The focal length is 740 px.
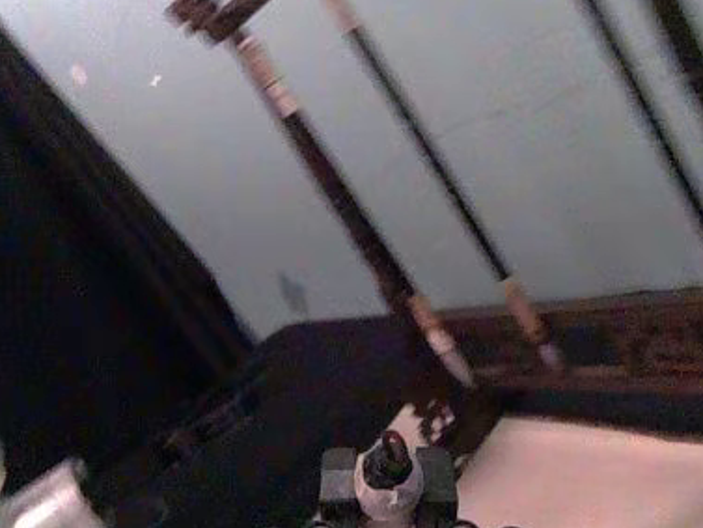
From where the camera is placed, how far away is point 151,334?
1119mm

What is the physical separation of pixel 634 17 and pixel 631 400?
0.240 metres

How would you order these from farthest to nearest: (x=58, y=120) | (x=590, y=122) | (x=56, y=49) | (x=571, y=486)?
(x=58, y=120)
(x=56, y=49)
(x=590, y=122)
(x=571, y=486)

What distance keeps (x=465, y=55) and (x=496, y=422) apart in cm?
27.4

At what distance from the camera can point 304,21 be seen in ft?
2.097

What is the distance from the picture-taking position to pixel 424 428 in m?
0.506

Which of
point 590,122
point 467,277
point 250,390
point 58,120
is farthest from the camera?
point 58,120

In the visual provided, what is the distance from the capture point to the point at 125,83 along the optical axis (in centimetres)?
93.6

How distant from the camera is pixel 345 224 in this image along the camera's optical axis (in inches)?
18.83

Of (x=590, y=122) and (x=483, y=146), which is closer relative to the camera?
(x=590, y=122)

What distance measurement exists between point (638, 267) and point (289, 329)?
0.565m

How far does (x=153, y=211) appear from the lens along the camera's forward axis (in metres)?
1.120

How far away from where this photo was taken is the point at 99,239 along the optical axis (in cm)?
110.1

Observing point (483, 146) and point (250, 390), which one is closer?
point (250, 390)

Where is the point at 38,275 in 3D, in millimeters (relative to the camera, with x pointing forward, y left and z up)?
(1043, 446, -16)

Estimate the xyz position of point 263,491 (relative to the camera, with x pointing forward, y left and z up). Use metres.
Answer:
(0.658, 0.078, -0.202)

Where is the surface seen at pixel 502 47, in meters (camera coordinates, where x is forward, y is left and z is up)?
(0.522, -0.109, 0.156)

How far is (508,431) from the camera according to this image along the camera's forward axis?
1.720ft

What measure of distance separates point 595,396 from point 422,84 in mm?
278

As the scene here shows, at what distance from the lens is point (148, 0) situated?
2.574 ft

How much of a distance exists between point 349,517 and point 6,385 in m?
0.977

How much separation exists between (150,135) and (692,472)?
797 millimetres

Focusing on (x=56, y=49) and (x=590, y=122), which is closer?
(x=590, y=122)
